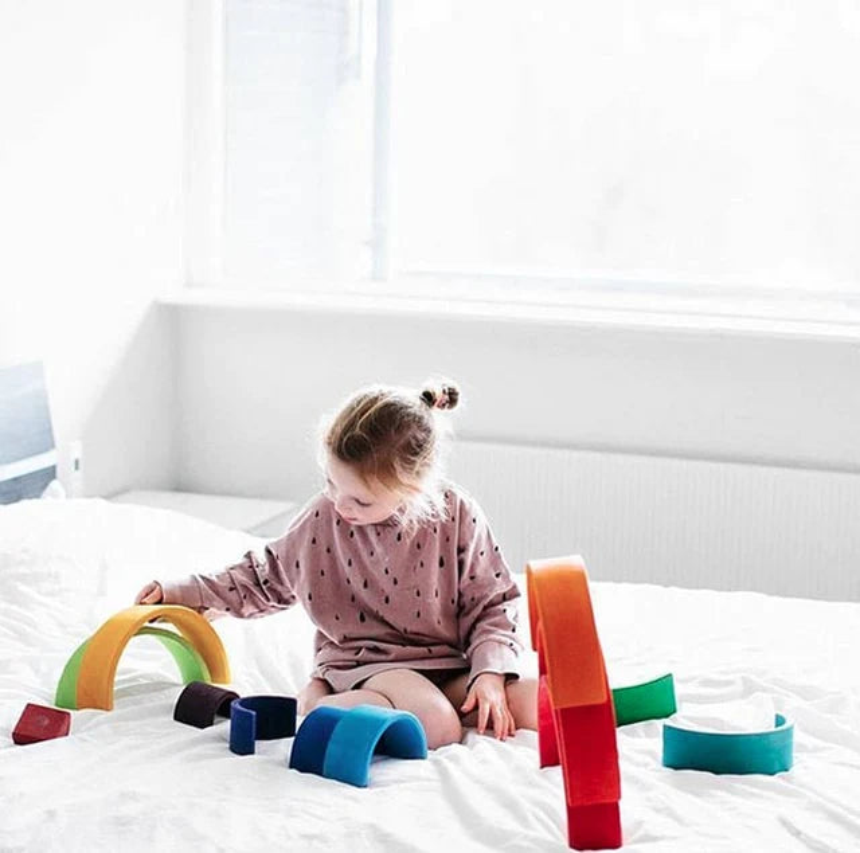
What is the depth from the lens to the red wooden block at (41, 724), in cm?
205.5
